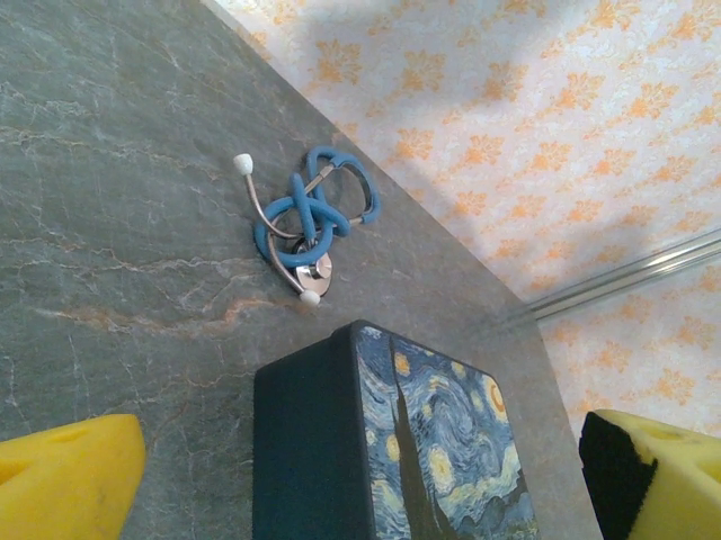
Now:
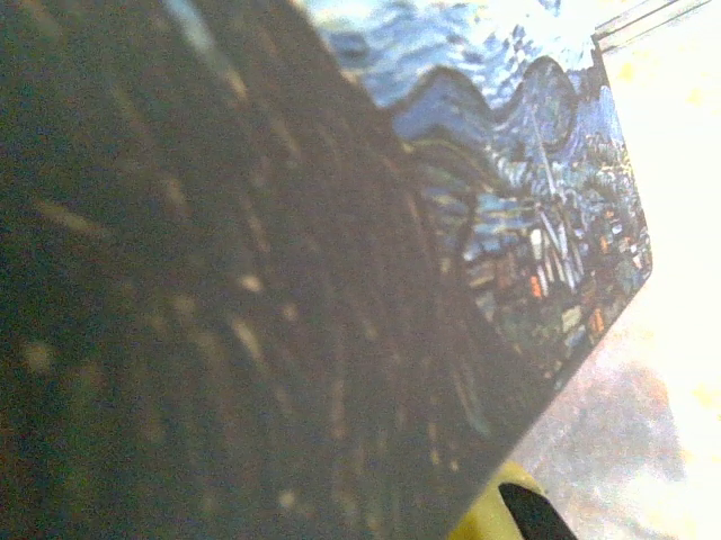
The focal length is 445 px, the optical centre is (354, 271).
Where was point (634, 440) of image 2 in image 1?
out of view
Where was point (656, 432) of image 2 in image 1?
out of view
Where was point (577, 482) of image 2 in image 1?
out of view
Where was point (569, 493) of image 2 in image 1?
out of view
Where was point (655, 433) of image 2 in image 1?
out of view
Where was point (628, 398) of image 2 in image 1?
out of view
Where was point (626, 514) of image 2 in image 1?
out of view
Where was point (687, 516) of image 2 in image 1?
out of view
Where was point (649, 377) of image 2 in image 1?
out of view
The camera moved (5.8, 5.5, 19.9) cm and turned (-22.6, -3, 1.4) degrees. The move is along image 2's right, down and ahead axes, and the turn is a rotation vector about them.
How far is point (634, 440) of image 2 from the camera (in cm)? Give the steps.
Match in image 1: out of view, so can't triangulate
Depth ≈ 34.0 cm
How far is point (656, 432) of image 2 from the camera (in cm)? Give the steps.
Match in image 1: out of view, so can't triangulate
Depth ≈ 39.3 cm
